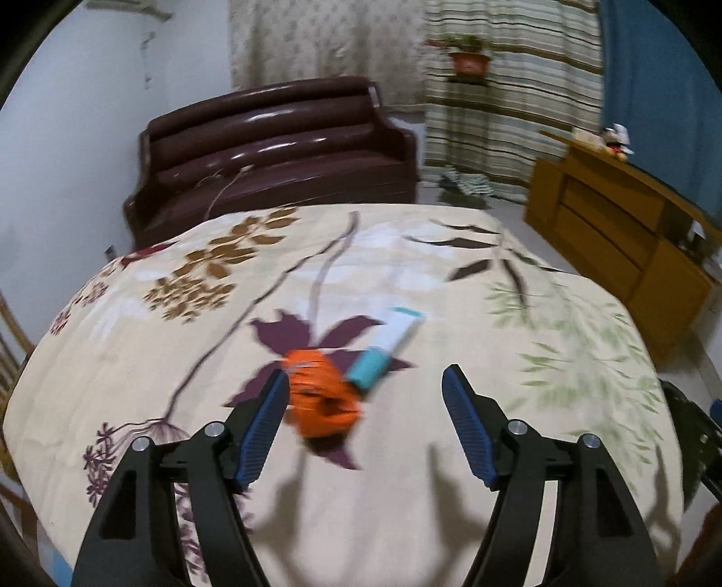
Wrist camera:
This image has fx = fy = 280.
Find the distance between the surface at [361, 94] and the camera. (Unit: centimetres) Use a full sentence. The distance between the lens and the surface at [361, 94] is 173.2 cm.
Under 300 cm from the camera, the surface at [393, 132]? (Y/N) Y.
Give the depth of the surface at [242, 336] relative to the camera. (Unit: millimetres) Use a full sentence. The surface at [242, 336] sits 213 mm from the camera.
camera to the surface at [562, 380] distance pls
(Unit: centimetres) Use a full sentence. From where the picture was taken, the surface at [562, 380] is about 16.7 cm away.
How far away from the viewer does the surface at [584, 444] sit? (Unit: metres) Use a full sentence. Seen from the camera, the surface at [584, 444] lies at a depth of 0.058 m.
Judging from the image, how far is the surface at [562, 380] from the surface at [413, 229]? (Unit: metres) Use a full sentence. From the surface at [562, 380] to the surface at [413, 229] it is 0.271 m.
